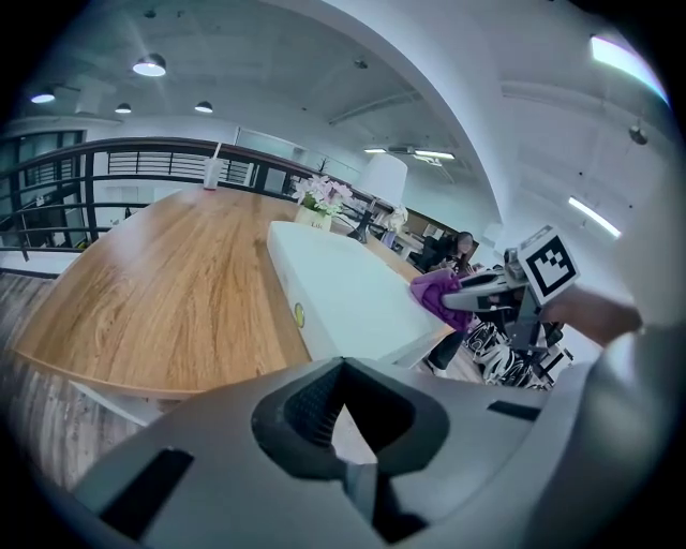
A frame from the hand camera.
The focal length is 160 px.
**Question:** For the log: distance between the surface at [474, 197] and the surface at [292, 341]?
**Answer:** Straight line: 527.5 centimetres.

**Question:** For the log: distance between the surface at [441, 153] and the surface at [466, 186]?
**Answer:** Straight line: 133.3 centimetres.

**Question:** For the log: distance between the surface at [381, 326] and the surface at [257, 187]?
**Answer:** Straight line: 109.3 centimetres.

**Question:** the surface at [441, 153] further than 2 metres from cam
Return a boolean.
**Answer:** true

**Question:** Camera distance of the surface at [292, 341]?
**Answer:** 18.0 centimetres.

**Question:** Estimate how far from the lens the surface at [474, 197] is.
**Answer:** 336.0 centimetres from the camera.

